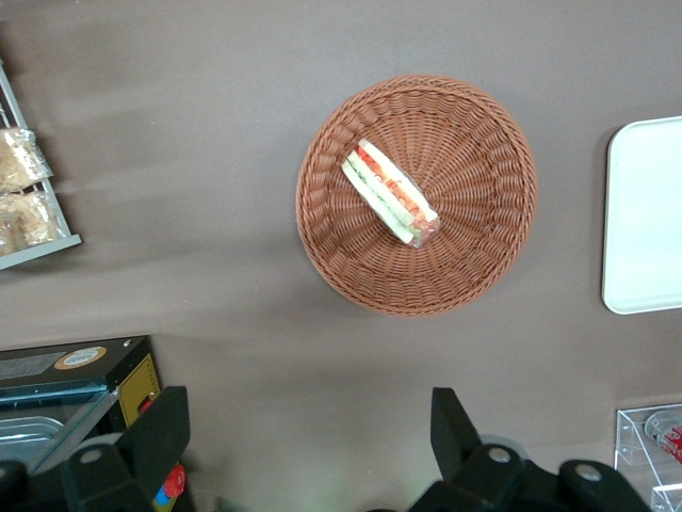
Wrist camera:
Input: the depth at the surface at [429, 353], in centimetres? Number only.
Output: 61.8
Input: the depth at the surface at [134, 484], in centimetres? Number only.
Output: 8.8
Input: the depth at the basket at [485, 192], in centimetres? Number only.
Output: 54.1
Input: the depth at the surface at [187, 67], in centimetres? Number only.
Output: 51.3
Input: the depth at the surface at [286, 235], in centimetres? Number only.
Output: 56.9
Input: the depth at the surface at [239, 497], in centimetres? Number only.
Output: 68.3
